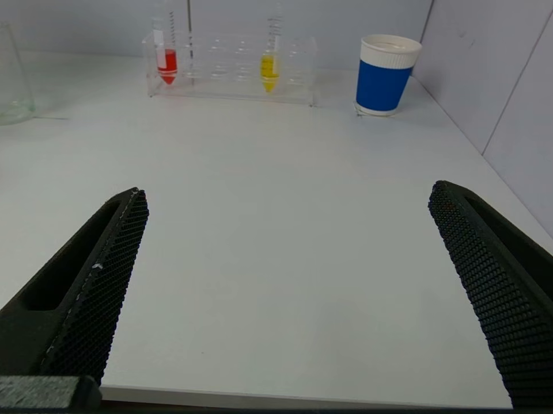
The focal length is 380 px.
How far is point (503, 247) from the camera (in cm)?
9.4
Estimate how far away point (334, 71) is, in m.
0.657
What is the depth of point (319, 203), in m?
0.350
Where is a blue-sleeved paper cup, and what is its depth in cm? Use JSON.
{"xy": [388, 53], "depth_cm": 45.7}
